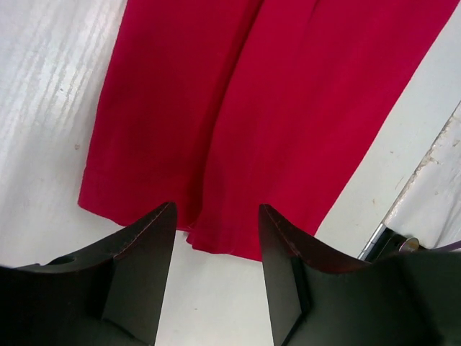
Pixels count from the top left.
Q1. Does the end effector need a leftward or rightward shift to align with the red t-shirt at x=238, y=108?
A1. right

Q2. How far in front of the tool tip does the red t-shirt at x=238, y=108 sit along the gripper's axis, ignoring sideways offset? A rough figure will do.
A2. 6 centimetres

